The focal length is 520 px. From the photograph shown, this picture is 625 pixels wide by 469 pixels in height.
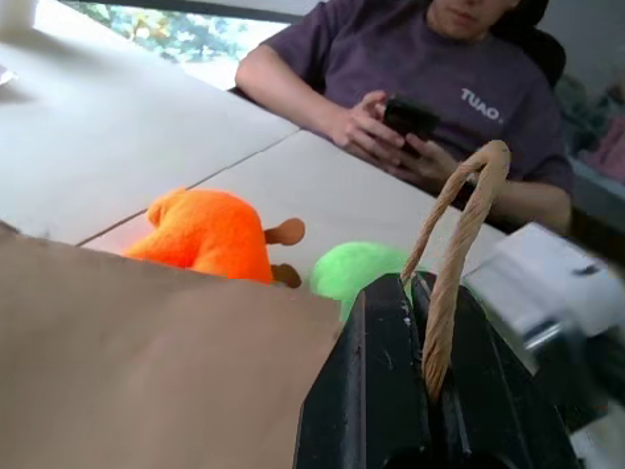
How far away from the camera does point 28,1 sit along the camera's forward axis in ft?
1.771

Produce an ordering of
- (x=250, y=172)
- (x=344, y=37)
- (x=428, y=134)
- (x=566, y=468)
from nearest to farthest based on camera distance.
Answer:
1. (x=566, y=468)
2. (x=250, y=172)
3. (x=428, y=134)
4. (x=344, y=37)

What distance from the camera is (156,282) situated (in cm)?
25.0

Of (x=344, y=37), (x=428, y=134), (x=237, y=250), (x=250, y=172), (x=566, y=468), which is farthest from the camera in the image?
(x=344, y=37)

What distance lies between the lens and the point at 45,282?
0.226 meters

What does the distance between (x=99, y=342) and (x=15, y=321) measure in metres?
0.032

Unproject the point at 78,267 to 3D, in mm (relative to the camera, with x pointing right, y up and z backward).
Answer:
(-103, -15, -238)

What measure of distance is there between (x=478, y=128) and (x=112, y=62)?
587 mm

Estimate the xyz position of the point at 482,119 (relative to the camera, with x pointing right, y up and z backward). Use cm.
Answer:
(29.7, 20.1, -89.2)

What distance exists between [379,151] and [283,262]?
419 mm

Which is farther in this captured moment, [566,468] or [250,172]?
[250,172]

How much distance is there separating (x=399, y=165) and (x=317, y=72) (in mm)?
329

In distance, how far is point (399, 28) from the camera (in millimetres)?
957

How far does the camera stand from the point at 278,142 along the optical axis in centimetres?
59.8

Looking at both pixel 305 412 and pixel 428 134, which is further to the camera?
pixel 428 134

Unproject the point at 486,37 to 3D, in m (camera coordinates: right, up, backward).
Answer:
(0.320, 0.362, -0.941)

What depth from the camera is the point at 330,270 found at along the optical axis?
1.046 feet

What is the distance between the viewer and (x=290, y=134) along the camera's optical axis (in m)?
0.633

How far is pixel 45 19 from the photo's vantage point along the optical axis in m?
0.622

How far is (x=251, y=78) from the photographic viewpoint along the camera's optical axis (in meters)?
0.997

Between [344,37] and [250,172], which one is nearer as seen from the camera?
[250,172]

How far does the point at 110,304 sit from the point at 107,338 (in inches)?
0.70
